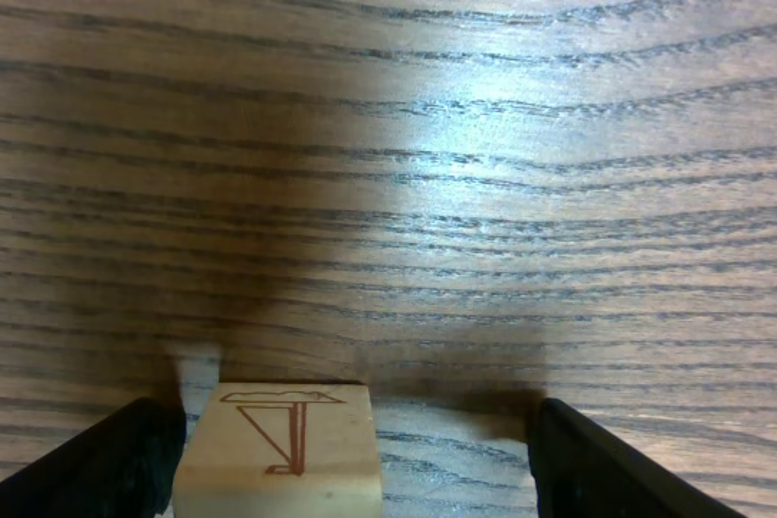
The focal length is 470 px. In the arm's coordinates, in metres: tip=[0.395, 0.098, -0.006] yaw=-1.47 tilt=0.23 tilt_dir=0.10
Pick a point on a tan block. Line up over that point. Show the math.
Tan block: pixel (281, 455)
Spot straight below the gripper: (330, 420)
Offset right in the image ≈ -0.007 m
Offset up in the image ≈ 0.008 m (as if seen from straight overhead; perspective puts the point's pixel below the landing spot)
Image right, in the arm's axes = (cos(yaw), sin(yaw)) = (cos(-1.47), sin(-1.47)) = (0.101, -0.995)
Image up, in the arm's axes = (-sin(yaw), cos(yaw)) = (0.995, 0.101)
Move = offset right * image right + offset up * image up = -0.007 * (0.101, -0.995) + 0.008 * (0.995, 0.101) = (0.007, 0.008) m
New position = tip + move = (0.395, 0.098) + (0.007, 0.008) = (0.402, 0.106) m
Distance to move = sqrt(0.007^2 + 0.008^2) = 0.011 m
Lined up already (within 0.02 m)? 0.011 < 0.02, so yes
